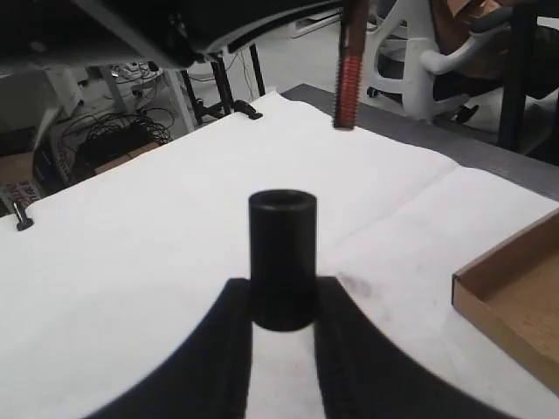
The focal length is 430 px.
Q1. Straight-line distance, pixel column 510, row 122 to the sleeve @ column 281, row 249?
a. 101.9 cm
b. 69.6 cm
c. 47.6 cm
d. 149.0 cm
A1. d

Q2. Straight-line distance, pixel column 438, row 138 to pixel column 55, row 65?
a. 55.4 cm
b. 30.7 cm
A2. a

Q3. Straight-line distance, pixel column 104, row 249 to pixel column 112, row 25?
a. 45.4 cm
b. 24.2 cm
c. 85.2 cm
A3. a

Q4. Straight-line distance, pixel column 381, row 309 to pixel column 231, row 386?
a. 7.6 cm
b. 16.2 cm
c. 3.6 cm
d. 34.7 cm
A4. d

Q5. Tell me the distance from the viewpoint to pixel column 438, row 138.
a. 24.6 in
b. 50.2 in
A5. a

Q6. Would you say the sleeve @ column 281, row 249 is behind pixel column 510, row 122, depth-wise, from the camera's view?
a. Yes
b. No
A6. b

